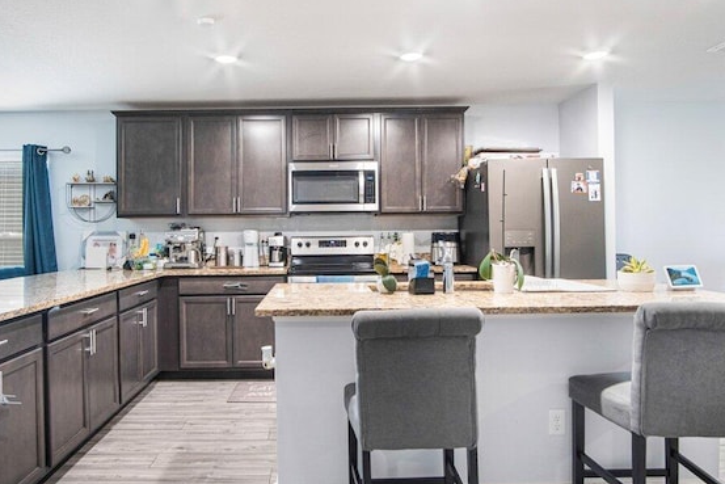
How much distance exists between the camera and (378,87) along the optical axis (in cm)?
408

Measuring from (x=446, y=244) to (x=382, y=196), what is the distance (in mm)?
708

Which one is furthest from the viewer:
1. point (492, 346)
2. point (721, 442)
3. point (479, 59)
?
point (479, 59)

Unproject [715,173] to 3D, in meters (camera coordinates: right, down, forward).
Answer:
(3.28, -0.63, 4.69)

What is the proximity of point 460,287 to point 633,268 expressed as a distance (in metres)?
0.82

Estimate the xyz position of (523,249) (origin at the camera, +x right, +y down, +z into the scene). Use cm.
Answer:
(126, 6, 396)

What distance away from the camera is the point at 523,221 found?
3.90 meters

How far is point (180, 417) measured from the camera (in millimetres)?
3315

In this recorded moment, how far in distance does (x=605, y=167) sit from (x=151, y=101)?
12.6 ft

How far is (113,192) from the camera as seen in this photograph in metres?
4.76

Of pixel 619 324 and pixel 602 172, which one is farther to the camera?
pixel 602 172

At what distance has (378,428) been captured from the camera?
1669 mm

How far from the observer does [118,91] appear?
4.12 metres

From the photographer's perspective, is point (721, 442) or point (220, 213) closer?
point (721, 442)

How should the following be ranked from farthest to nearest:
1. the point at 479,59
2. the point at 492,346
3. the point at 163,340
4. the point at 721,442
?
1. the point at 163,340
2. the point at 479,59
3. the point at 721,442
4. the point at 492,346

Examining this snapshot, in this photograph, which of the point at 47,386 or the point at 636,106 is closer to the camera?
the point at 47,386

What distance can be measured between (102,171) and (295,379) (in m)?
3.62

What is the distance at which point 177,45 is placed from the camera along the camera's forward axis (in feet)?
10.4

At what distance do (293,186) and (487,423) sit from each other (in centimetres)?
279

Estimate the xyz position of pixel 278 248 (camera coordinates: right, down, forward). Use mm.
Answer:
(-741, 58, 4533)

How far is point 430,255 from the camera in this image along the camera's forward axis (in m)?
4.75

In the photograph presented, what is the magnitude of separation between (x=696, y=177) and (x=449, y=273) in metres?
3.58

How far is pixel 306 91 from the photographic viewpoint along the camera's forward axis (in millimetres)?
4165
